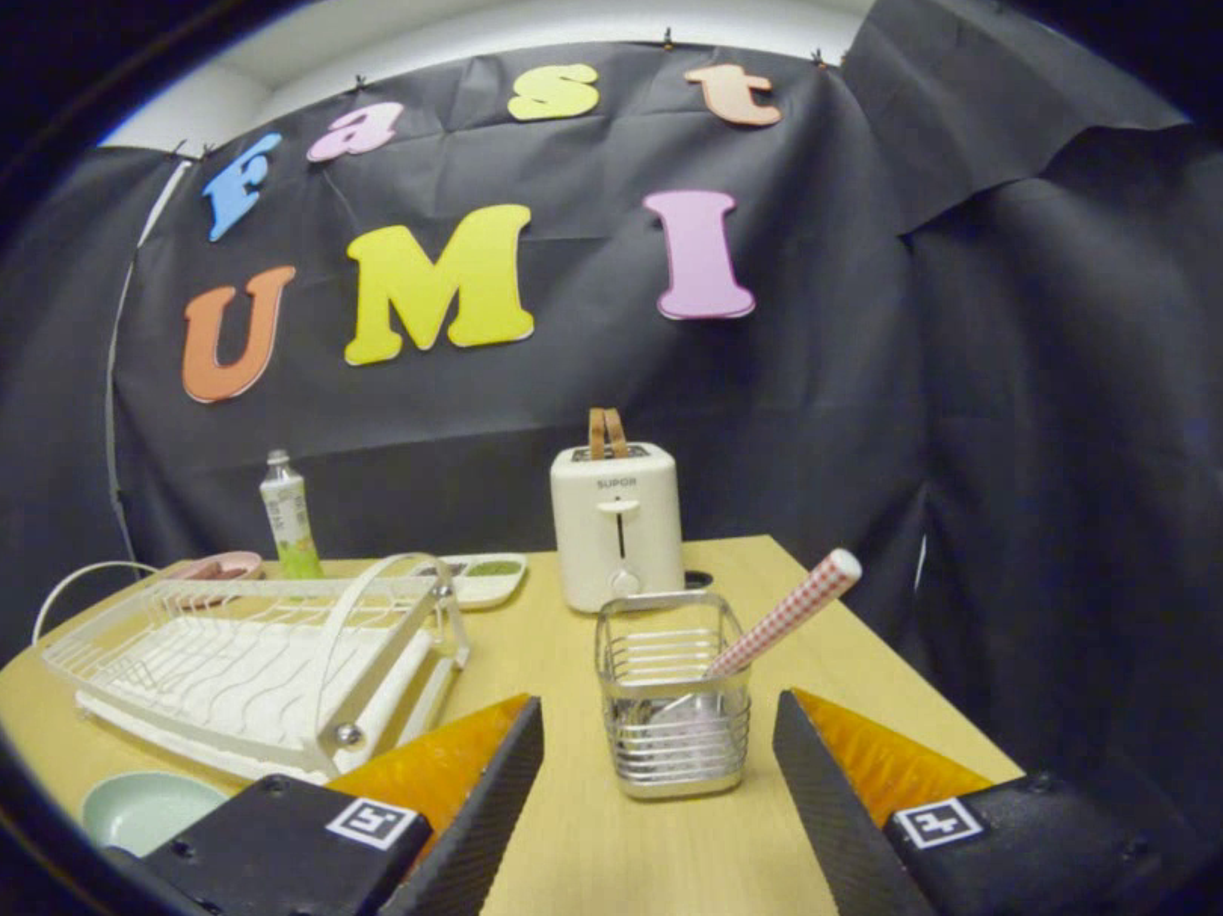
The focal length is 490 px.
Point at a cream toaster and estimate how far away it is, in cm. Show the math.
Location: (615, 492)
Opposite edges: (555, 532), (679, 521)
Size in pixels = √((679 − 555)² + (532 − 521)²) = 124 px
True size ≈ 11.6 cm
Depth = focal length × true size ÷ size in pixels = 490 × 11.6 ÷ 124 = 45.8 cm
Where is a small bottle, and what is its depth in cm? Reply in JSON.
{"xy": [280, 489], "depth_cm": 46.6}
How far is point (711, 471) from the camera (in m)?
0.803
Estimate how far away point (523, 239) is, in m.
0.686
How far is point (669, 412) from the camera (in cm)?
77.6
